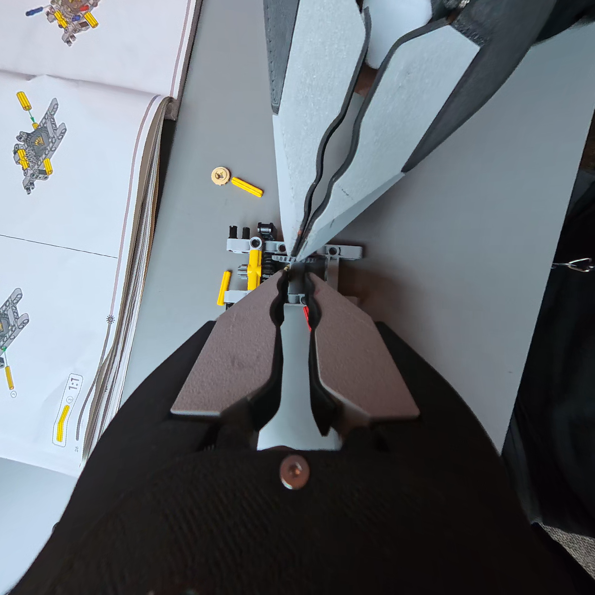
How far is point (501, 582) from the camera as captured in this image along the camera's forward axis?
38 millimetres

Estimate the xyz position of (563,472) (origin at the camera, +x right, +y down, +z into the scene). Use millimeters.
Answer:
(236, 155, 221)

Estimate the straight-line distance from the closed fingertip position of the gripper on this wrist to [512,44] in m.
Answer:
0.120

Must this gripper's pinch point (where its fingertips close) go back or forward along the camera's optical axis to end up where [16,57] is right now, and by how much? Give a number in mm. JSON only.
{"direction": "forward", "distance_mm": 34}

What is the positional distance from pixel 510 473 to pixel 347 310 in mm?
300

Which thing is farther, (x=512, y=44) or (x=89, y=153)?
(x=89, y=153)

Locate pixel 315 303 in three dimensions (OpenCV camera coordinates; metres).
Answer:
(0.008, 0.002, 0.105)

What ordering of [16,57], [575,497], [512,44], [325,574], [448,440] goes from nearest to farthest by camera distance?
[325,574] < [448,440] < [512,44] < [16,57] < [575,497]

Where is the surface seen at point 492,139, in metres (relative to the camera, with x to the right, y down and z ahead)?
(0.132, -0.107, 0.169)

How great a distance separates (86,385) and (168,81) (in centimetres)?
21.9

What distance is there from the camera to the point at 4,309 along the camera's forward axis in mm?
176

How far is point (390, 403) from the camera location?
0.067 metres

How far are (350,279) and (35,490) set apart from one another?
25.8 centimetres

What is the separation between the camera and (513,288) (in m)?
0.162

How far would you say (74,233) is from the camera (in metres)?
0.171

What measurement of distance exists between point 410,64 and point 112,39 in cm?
22.9

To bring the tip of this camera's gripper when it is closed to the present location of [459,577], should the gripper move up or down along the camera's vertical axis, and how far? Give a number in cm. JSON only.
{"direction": "down", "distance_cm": 5.8}

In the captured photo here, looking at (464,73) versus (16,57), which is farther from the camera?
(16,57)

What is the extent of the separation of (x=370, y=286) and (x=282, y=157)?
3.84 inches

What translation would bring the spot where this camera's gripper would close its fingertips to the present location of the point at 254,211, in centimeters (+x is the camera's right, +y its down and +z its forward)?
(-3.0, -4.5, 2.2)

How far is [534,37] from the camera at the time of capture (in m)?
0.079

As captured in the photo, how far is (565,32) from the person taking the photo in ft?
0.559

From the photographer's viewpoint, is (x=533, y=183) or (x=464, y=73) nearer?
(x=464, y=73)

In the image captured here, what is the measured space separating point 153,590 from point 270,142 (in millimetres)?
207

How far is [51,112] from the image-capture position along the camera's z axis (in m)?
0.174

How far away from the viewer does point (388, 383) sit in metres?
0.072

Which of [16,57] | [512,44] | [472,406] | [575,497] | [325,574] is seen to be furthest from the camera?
[575,497]
